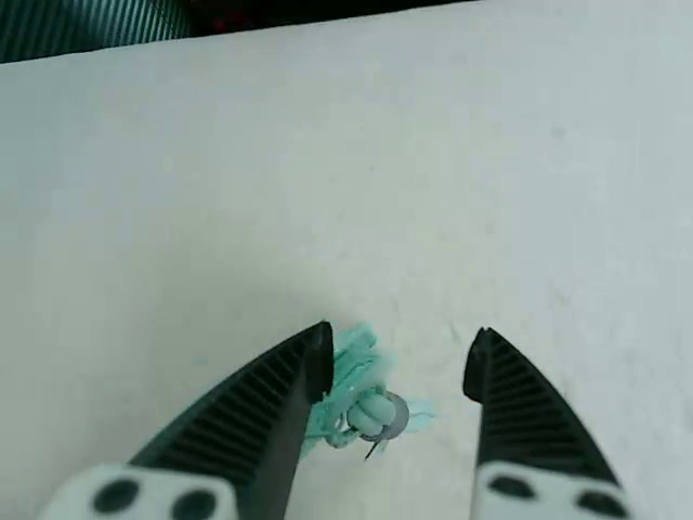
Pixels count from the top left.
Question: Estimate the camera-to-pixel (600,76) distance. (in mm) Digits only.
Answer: 344

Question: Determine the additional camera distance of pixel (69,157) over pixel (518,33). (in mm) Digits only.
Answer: 81

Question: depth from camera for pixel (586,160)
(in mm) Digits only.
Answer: 329

